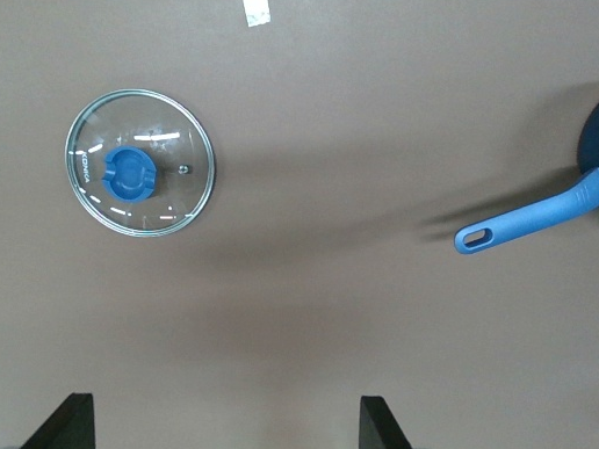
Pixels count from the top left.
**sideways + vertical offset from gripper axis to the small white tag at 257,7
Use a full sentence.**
The sideways and vertical offset from the gripper's axis to the small white tag at 257,7 is 0.9 centimetres right and 26.7 centimetres up.

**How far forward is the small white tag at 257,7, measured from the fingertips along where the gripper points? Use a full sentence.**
In the gripper's forward direction, the gap from the tips to the small white tag at 257,7 measures 31.8 centimetres.

